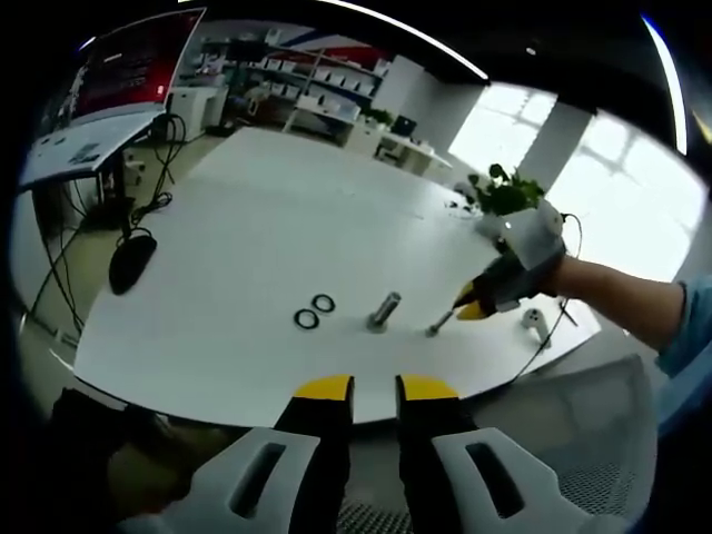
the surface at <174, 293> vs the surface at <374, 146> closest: The surface at <174, 293>.
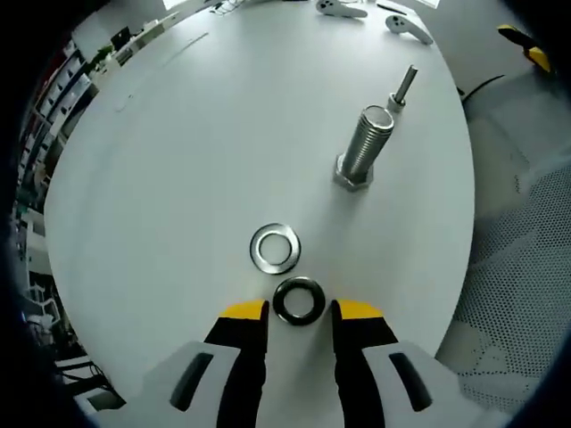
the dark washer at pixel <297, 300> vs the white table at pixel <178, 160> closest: The dark washer.
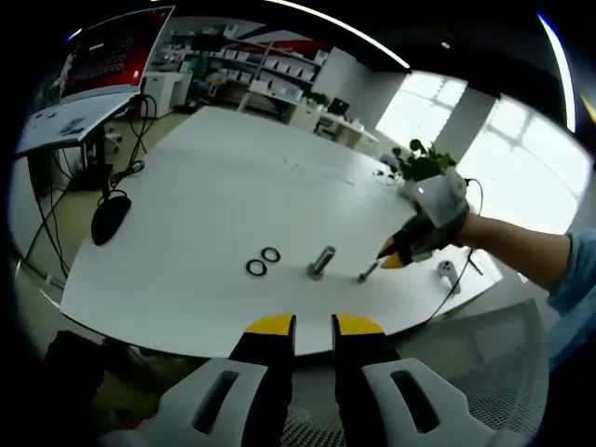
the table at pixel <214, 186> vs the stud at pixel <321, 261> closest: The stud.
